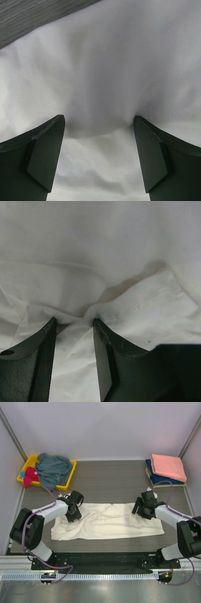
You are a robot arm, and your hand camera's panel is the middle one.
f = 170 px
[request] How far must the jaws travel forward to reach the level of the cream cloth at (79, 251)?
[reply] 1 inch.
